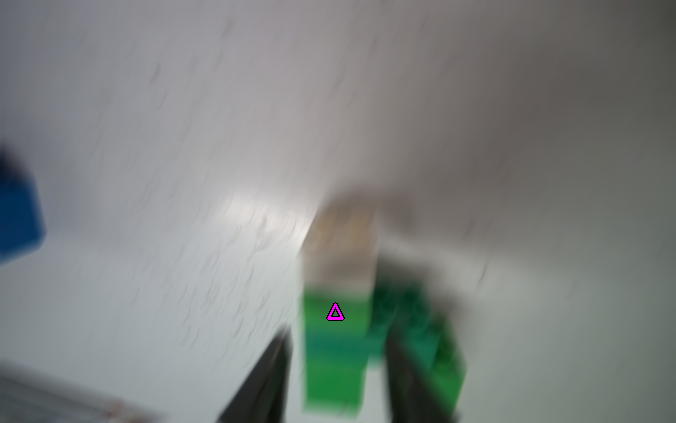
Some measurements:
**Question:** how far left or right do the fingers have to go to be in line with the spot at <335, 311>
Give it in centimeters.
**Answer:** 0.1cm to the left

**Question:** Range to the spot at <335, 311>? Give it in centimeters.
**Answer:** 10.8cm

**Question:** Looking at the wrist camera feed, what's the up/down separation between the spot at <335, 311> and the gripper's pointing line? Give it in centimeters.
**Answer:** 0.1cm up

